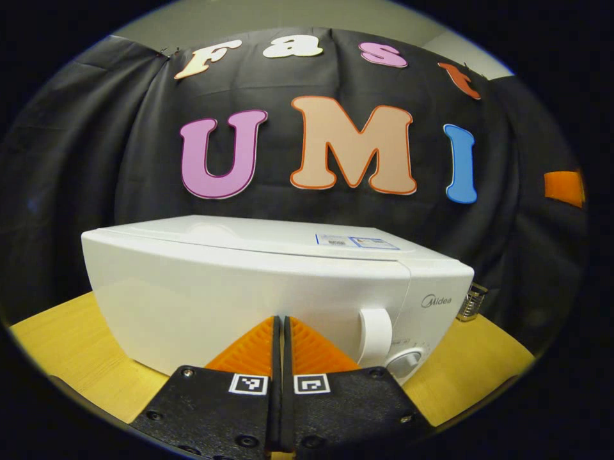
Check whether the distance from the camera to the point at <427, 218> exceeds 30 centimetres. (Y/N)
Y
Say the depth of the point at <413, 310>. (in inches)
5.2 inches, roughly.
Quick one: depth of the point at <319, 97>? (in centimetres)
Maybe 46.8 centimetres.
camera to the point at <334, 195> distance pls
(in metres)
That's 0.509 metres.
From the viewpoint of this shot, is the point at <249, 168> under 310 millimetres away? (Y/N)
N
